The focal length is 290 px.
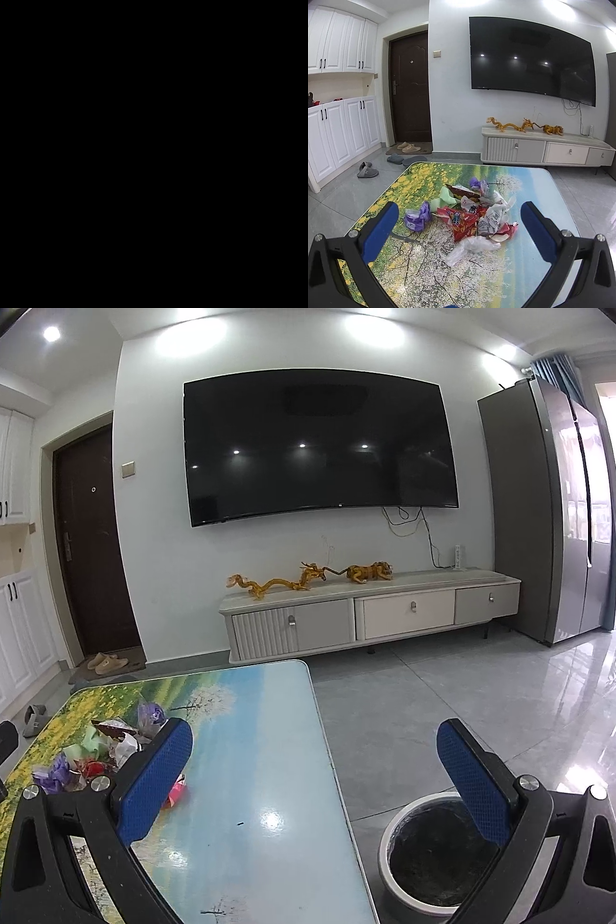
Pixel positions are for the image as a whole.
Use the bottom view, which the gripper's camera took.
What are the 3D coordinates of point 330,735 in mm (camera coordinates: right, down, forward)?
(83, 441, 1019)

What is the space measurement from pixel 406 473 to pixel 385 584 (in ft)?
2.298

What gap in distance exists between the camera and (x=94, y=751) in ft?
0.980

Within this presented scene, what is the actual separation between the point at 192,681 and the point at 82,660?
7.674ft

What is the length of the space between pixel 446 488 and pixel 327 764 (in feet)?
5.830

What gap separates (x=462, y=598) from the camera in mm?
1507

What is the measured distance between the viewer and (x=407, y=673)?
1374 millimetres

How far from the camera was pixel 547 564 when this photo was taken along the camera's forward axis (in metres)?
1.317

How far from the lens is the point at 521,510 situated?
1438mm

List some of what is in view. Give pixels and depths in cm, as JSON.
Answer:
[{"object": "bin", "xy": [434, 858], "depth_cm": 42.0}]

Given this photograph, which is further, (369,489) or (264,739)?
(369,489)

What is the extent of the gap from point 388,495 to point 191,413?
1.194 metres

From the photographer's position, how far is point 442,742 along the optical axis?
9.8cm

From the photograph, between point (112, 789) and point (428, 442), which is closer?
point (112, 789)

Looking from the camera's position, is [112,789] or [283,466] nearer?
[112,789]

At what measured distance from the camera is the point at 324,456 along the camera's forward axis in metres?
1.403

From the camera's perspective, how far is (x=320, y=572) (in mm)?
1515

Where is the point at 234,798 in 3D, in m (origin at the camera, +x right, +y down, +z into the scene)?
(-0.085, 0.202, 0.273)
